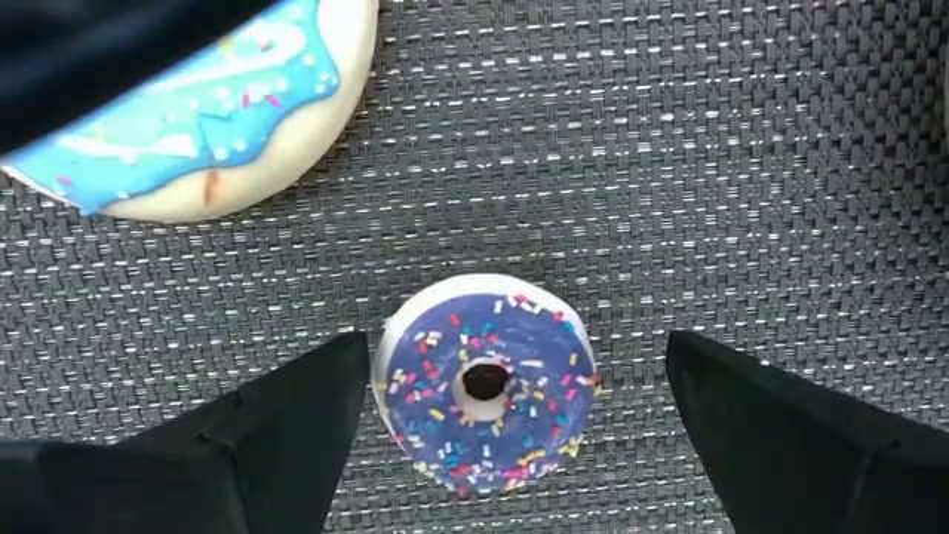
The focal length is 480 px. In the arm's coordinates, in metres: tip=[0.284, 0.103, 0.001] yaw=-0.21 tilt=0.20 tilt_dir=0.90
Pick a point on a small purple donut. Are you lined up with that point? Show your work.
Small purple donut: pixel (485, 380)
Going straight down, the gripper lands at: (522, 356)
Offset right in the picture ≈ -0.009 m
Offset up in the picture ≈ -0.003 m
Picture right, in the arm's axes = (cos(yaw), sin(yaw)) = (cos(-0.21), sin(-0.21)) = (0.978, -0.208)
Picture up, in the arm's axes = (-sin(yaw), cos(yaw)) = (0.208, 0.978)
Move = offset right × picture right + offset up × picture up = -0.009 × (0.978, -0.208) + (-0.003) × (0.208, 0.978) = (-0.009, -0.001) m
Goal = tip + move = (0.284, 0.103) + (-0.009, -0.001) = (0.275, 0.102) m
Distance to move = √((-0.009)² + (-0.001)²) = 0.009 m
Lined up (within 0.02 m)? 0.009 < 0.02, so yes
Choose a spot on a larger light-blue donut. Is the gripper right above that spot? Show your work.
Larger light-blue donut: pixel (223, 103)
Going straight down, the gripper lands at: (522, 356)
Offset right in the picture ≈ -0.053 m
Offset up in the picture ≈ 0.051 m
Picture right, in the arm's axes = (cos(yaw), sin(yaw)) = (cos(-0.21), sin(-0.21)) = (0.978, -0.208)
Picture up, in the arm's axes = (-sin(yaw), cos(yaw)) = (0.208, 0.978)
Move = offset right × picture right + offset up × picture up = -0.053 × (0.978, -0.208) + 0.051 × (0.208, 0.978) = (-0.041, 0.061) m
Goal = tip + move = (0.284, 0.103) + (-0.041, 0.061) = (0.243, 0.164) m
Distance to move = √((-0.041)² + 0.061²) = 0.073 m
Lined up (within 0.02 m)? 0.073 ≥ 0.02, so no
